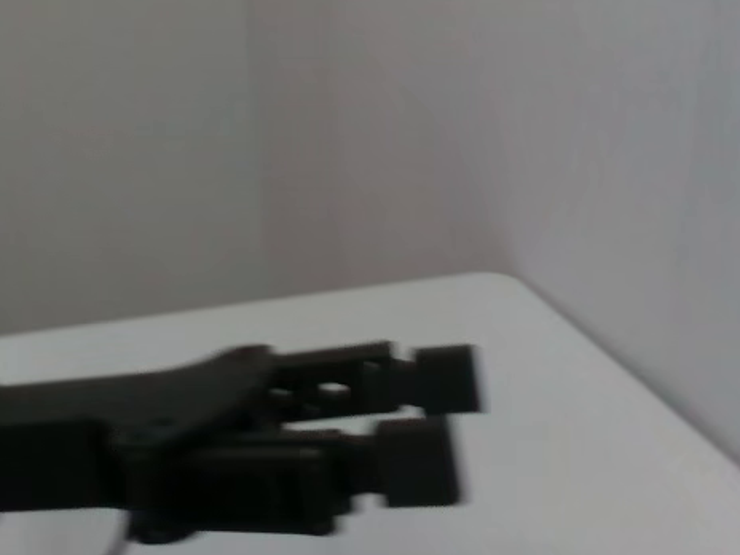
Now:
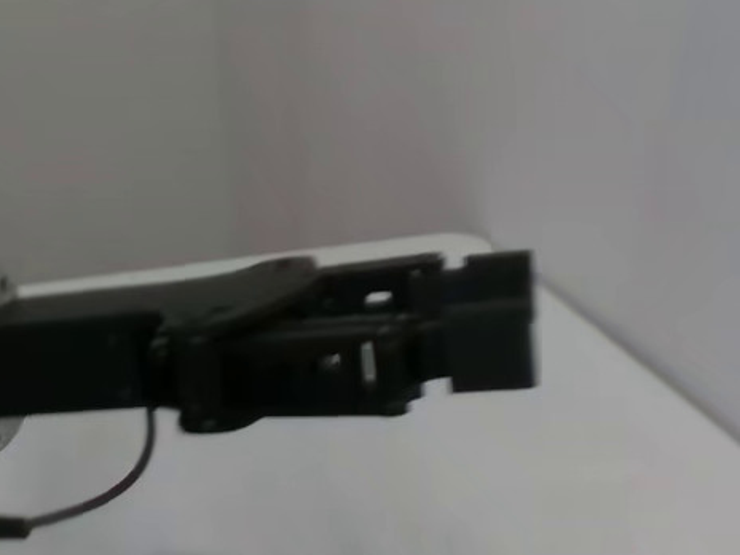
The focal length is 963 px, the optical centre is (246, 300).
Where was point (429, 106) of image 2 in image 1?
[476, 145]
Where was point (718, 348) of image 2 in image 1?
out of view
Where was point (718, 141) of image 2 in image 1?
out of view
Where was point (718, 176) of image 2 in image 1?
out of view
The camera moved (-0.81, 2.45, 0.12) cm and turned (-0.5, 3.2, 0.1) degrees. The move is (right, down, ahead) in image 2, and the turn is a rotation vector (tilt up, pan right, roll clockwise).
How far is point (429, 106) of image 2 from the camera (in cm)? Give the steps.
Same point in image 1: (476, 145)
Lens distortion: small
With the camera's turn undone = (476, 145) rotated by (0.5, -3.2, -0.1) degrees = (420, 138)
Shift in y = 138 − 106 = 32 px
Pixels from centre = 138 − 300 = -162 px
Depth = (focal length × move down − pixels from centre × move ahead) / shift = (963 × 2.45 − (-162) × 0.12) / 32 = (2359.35 − (-19.44)) / 32 = 2378.79 / 32 = 74.3 cm
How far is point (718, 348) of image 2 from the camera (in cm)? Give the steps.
Same point in image 1: out of view, so can't triangulate
Depth ≈ 53.9 cm
